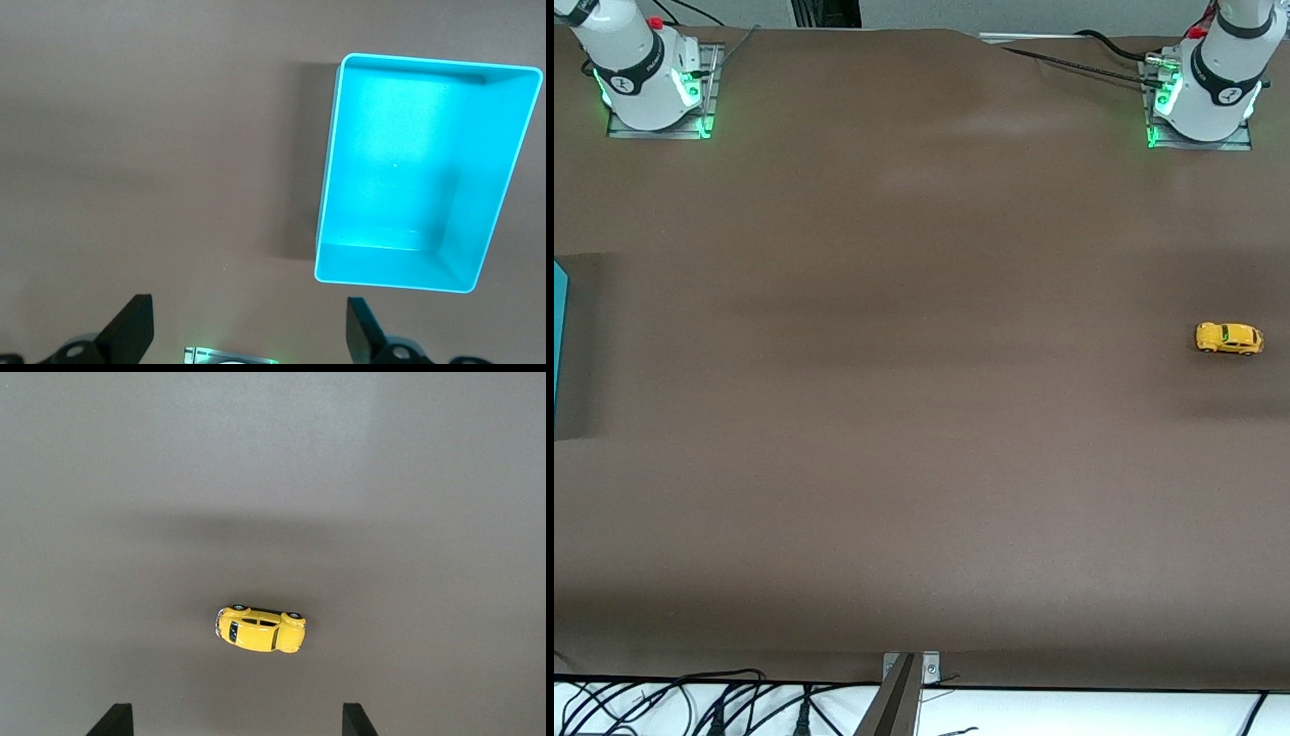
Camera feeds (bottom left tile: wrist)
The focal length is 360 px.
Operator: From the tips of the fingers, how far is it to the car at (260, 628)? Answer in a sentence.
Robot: The Euclidean distance from the gripper fingertips to the car at (260, 628) is 248 millimetres.
